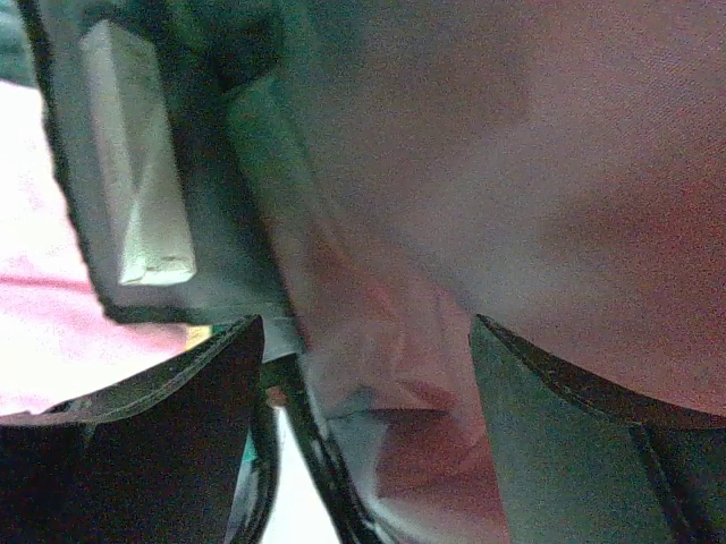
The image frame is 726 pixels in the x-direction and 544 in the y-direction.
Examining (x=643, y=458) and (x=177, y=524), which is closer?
(x=643, y=458)

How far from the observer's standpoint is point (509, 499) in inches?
4.24

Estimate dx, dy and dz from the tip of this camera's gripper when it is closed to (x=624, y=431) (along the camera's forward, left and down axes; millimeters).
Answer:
(-91, -36, 5)

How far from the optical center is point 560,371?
9.4 centimetres

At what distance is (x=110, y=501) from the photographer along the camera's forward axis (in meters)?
0.066

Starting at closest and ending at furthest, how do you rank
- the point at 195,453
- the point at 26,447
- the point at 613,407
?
the point at 26,447 < the point at 613,407 < the point at 195,453

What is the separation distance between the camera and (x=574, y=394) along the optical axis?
0.080 meters

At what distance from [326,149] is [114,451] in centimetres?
20.6

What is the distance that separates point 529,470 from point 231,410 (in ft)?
0.245

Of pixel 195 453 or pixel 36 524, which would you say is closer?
pixel 36 524

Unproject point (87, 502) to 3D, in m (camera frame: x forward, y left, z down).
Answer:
(0.062, 0.039, 0.033)

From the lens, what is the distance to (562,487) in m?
0.079

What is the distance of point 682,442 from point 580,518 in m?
0.035

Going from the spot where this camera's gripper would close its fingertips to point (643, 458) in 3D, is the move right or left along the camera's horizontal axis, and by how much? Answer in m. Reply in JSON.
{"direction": "right", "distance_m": 0.037}

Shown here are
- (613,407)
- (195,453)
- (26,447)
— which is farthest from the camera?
(195,453)

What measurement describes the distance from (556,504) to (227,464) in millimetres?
79

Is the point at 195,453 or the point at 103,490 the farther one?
the point at 195,453

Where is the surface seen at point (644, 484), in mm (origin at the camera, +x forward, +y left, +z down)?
(56, -36, 28)

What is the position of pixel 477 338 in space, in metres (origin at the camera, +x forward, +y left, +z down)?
(0.142, -0.036, 0.022)

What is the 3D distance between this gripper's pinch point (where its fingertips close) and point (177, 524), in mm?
80

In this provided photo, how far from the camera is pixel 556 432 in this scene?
81 millimetres

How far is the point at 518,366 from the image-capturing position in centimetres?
10.1

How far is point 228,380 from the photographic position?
0.114 m

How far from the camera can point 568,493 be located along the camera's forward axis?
0.250ft
